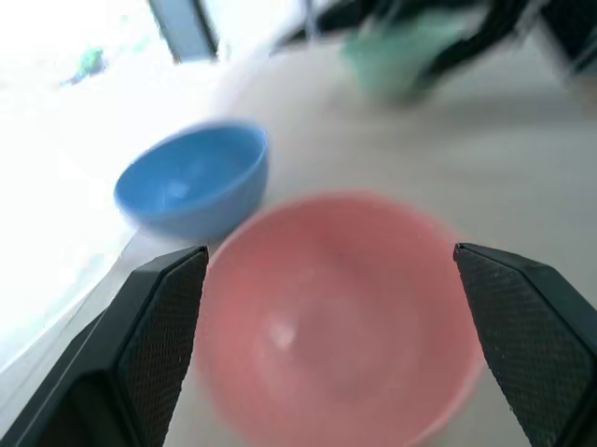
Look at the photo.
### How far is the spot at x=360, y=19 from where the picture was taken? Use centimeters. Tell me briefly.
28.5 cm from the camera.

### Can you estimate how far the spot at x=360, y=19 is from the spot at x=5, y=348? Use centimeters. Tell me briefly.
My estimate is 36.5 cm.

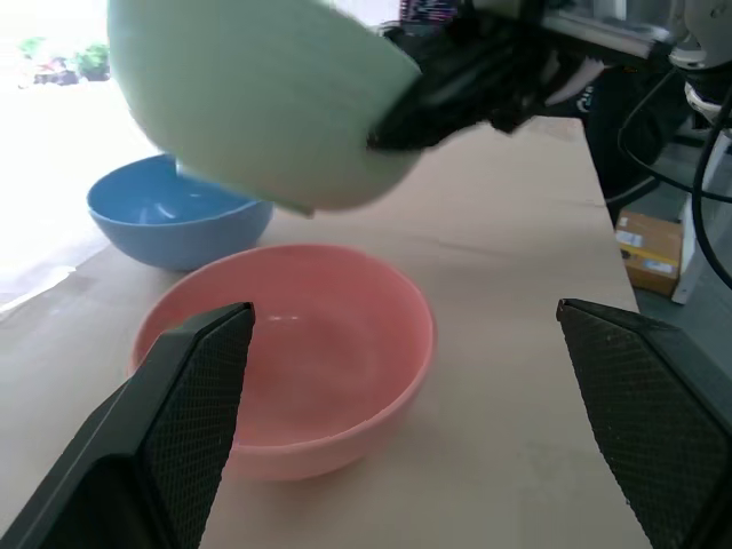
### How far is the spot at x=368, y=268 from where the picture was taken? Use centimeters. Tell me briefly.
24.2 cm from the camera.

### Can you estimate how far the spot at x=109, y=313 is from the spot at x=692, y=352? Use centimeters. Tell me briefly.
My estimate is 30.2 cm.

